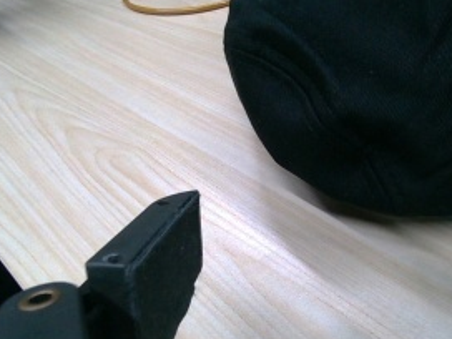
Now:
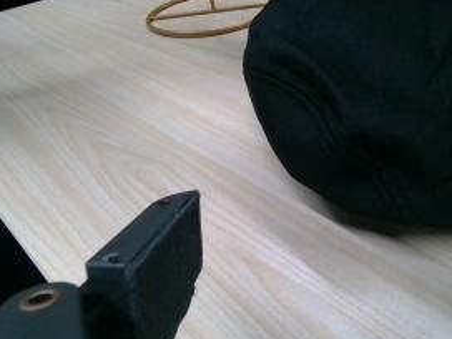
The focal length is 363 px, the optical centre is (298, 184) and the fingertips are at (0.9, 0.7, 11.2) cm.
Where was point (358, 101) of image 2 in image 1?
[347, 80]
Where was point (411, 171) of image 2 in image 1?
[404, 157]
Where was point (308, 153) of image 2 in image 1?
[294, 138]
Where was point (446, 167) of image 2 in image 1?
[441, 152]
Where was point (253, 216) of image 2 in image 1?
[236, 205]
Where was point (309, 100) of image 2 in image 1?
[295, 80]
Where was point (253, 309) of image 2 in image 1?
[236, 304]
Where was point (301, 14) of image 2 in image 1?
out of view
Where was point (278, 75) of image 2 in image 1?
[261, 53]
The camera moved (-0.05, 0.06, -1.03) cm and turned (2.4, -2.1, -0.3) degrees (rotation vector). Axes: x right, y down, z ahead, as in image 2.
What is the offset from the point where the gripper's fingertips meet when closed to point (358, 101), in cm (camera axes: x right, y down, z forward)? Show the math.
In image 1: (347, 80)
Lens distortion: small
With the camera's turn undone = (347, 80) rotated by (-2.4, 2.1, 0.3) degrees = (361, 96)
Parallax in y = 96 - 101 = -5 px, too small to triangulate
Estimated depth ≈ 14.8 cm
Right of the camera = (x - centre x) · depth / focal length = (358 - 298) · 14.8 / 363 = 2.4 cm
Down from the camera = (y - centre y) · depth / focal length = (101 - 184) · 14.8 / 363 = -3.4 cm
Offset = (right, down, depth) - fingertips = (2.4, -3.4, 14.8) - (0.9, 0.7, 11.2) = (1.5, -4.1, 3.6) cm
Between the fingers? no
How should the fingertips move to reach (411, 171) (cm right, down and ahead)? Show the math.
In image 1: (404, 157)
Lens distortion: small
With the camera's turn undone = (404, 157) rotated by (-2.4, 2.1, 0.3) degrees = (418, 173)
Parallax in x = 418 - 411 = 7 px, too small to triangulate
Estimated depth ≈ 14.8 cm
Right of the camera = (x - centre x) · depth / focal length = (411 - 298) · 14.8 / 363 = 4.6 cm
Down from the camera = (y - centre y) · depth / focal length = (171 - 184) · 14.8 / 363 = -0.5 cm
Offset = (right, down, depth) - fingertips = (4.6, -0.5, 14.8) - (0.9, 0.7, 11.2) = (3.7, -1.2, 3.6) cm
Between the fingers? no
